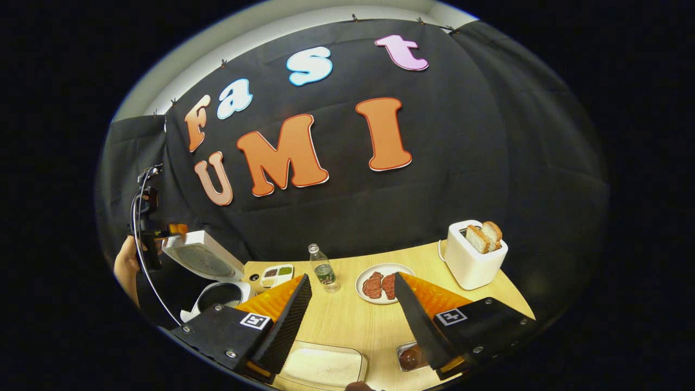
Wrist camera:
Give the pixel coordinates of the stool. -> no stool in view
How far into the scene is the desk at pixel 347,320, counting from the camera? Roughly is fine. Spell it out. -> thirty-eight centimetres
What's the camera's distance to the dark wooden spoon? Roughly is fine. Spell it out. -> not visible
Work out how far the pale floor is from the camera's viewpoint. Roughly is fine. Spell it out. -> pale floor not visible
